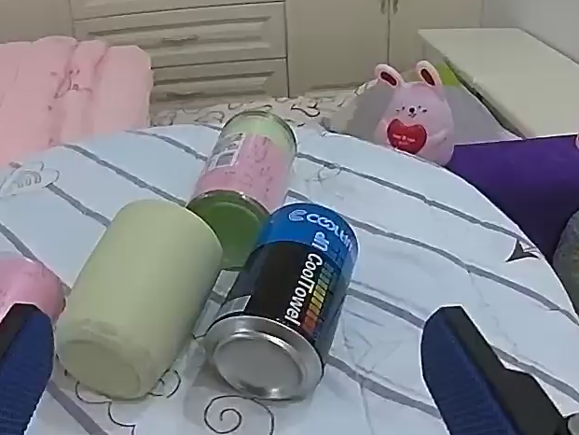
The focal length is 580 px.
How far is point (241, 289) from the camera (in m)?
0.30
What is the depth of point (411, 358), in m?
0.32
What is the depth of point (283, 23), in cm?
211.5
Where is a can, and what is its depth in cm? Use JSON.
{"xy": [268, 335], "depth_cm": 27.8}
